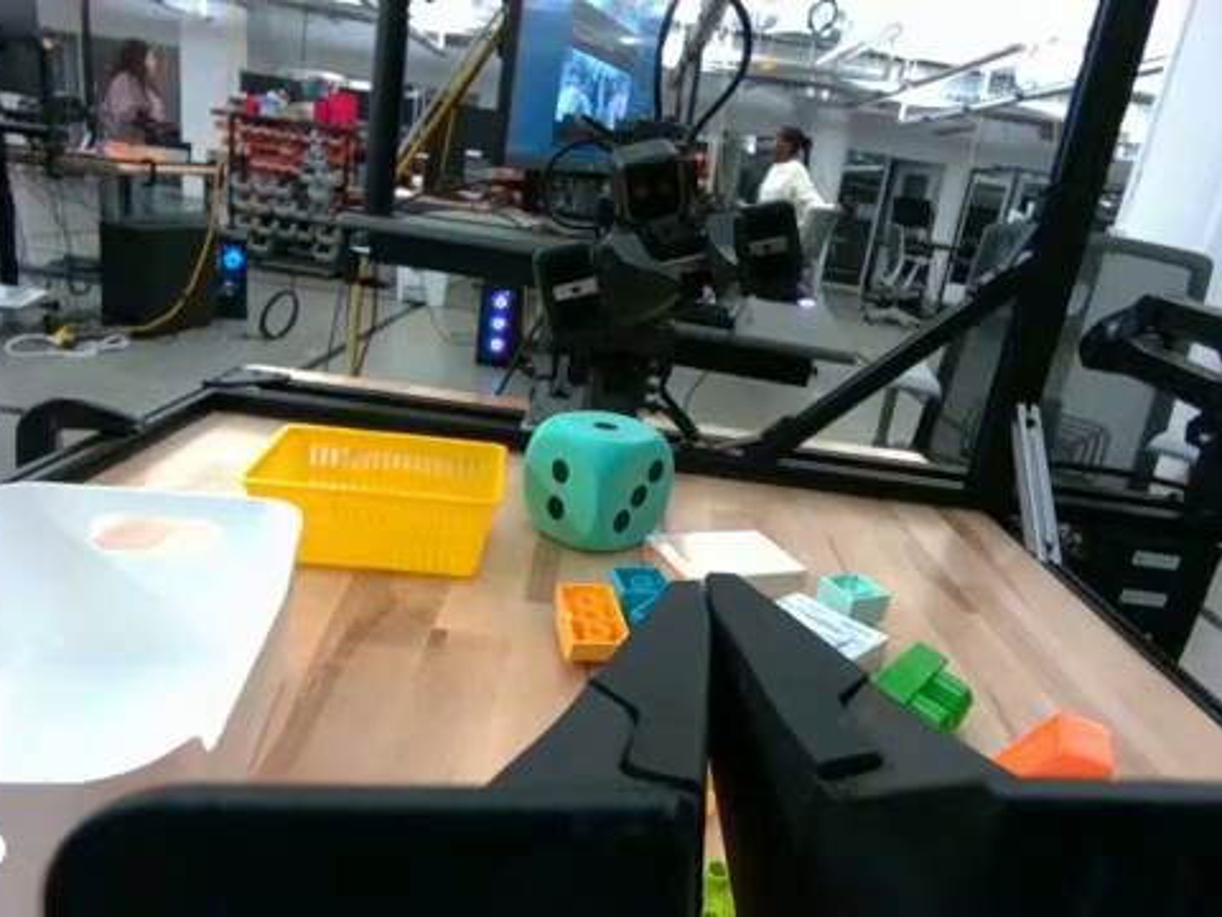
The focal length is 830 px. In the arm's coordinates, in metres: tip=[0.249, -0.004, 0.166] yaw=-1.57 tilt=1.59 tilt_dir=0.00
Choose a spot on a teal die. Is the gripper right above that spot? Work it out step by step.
Teal die: pixel (602, 480)
Where the gripper would land: below the image
Error right in the image: about -0.008 m
Error up in the image: about 0.423 m
Image right, in the arm's axes = (cos(yaw), sin(yaw)) = (cos(-1.57), sin(-1.57)) = (0.001, -1.000)
Image up, in the arm's axes = (-sin(yaw), cos(yaw)) = (1.000, 0.001)
Move = error right * image right + error up * image up = -0.008 * (0.001, -1.000) + 0.423 * (1.000, 0.001) = (0.423, 0.008) m
Target = tip + move = (0.249, -0.004) + (0.423, 0.008) = (0.672, 0.004) m
Length of the move = sqrt(0.423^2 + 0.008^2) = 0.423 m
Lined up (within 0.02 m)? 0.423 >= 0.02, so no
